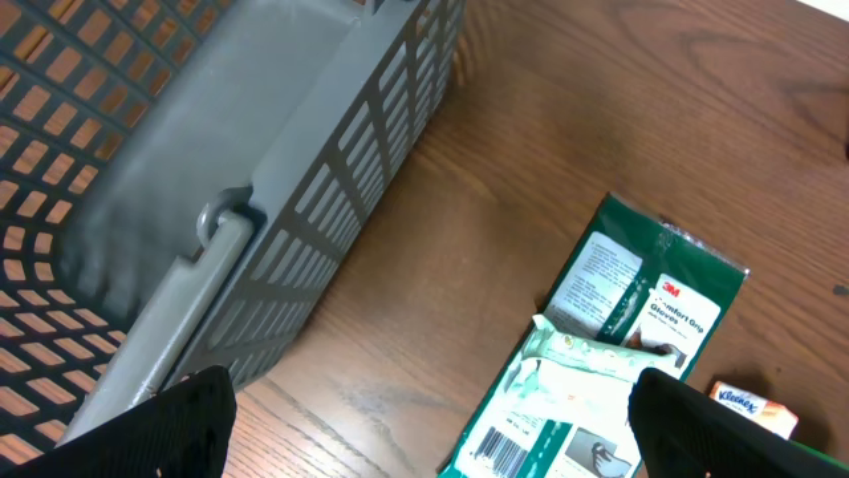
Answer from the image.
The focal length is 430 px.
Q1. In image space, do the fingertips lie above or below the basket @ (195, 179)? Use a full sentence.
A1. The fingertips appear below the basket @ (195, 179) in the camera image.

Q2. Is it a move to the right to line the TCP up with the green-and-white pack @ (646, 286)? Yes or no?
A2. Yes

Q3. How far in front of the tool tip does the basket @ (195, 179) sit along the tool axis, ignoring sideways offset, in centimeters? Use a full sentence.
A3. Projected onto the approach axis, the distance from the fingertips to the basket @ (195, 179) comes to 31.3 cm.

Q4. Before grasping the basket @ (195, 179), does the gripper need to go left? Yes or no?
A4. Yes

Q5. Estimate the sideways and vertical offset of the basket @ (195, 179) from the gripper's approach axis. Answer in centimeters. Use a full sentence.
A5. The sideways and vertical offset from the gripper's axis to the basket @ (195, 179) is 21.8 cm left and 5.4 cm down.

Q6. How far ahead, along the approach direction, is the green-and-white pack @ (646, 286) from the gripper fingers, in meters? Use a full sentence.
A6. The forward offset of the green-and-white pack @ (646, 286) from the gripper's fingertips along the tool axis is 0.254 m.

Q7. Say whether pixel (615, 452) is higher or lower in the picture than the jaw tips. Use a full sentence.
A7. In the picture, pixel (615, 452) appears lower than the jaw tips.

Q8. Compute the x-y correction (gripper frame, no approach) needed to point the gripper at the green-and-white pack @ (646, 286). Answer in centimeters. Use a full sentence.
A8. The sideways and vertical offset from the gripper's axis to the green-and-white pack @ (646, 286) is 19.4 cm right and 13.3 cm down.

